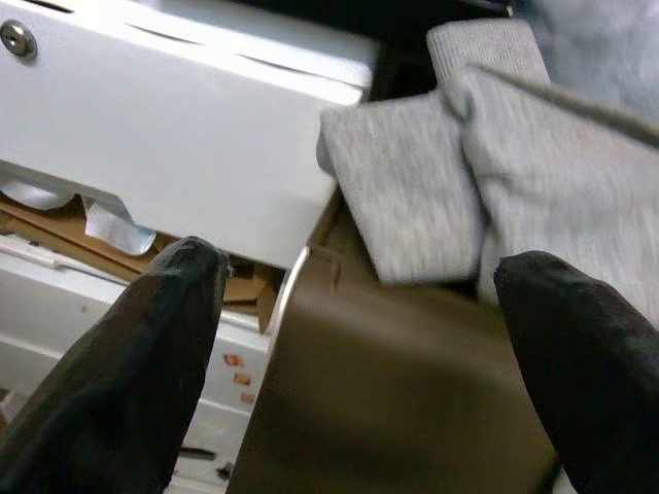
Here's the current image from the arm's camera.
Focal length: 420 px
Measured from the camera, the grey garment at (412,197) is 16.2 centimetres away.
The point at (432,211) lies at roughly 16.0 centimetres from the camera.
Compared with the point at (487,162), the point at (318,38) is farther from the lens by 10.0 centimetres.
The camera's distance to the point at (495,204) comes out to 14.8 centimetres.
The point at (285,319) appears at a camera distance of 14.9 centimetres.
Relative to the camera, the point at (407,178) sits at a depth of 16.2 centimetres.
